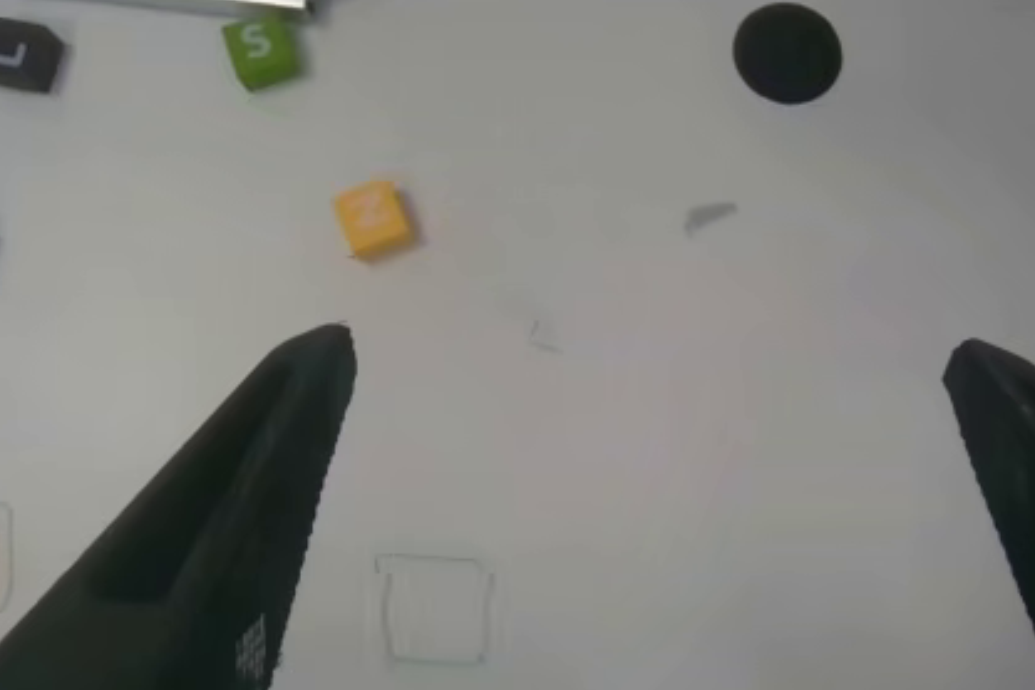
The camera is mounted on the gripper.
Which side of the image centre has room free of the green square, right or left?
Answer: Right
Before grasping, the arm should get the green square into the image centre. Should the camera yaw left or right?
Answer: Left
